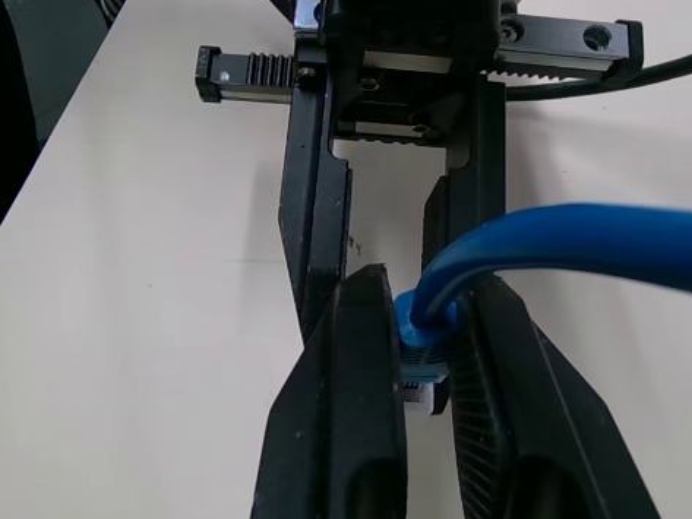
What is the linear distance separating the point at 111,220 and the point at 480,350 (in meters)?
0.154

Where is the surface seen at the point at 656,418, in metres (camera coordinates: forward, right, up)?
(0.152, 0.082, -0.042)

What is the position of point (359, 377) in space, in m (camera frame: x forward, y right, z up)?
(0.068, 0.002, -0.014)

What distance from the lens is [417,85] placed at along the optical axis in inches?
5.24

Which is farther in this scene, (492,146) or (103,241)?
(103,241)

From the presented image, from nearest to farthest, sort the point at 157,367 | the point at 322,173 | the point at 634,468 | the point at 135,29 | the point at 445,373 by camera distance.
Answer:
the point at 634,468
the point at 445,373
the point at 322,173
the point at 157,367
the point at 135,29

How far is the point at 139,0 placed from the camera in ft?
0.849

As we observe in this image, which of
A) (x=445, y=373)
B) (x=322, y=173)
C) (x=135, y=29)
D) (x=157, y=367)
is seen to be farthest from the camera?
(x=135, y=29)

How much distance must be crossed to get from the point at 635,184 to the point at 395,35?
0.122 meters

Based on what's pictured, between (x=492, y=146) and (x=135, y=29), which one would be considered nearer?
(x=492, y=146)

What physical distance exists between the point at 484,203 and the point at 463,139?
0.019 meters

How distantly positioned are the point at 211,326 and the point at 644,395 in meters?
0.121

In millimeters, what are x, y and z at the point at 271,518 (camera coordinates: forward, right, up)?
(58, -7, -26)

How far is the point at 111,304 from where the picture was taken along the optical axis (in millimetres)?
175

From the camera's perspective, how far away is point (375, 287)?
3.21 inches

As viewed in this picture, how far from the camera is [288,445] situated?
0.064 metres

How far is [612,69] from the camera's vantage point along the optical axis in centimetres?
13.4

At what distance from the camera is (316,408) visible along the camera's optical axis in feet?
0.218

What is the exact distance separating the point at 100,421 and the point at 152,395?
0.015 meters

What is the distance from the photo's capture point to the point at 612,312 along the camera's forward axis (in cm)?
16.9

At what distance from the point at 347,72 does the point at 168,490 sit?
0.110 metres

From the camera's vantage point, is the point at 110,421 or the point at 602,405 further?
the point at 110,421

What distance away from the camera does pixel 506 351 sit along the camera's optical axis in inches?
2.78
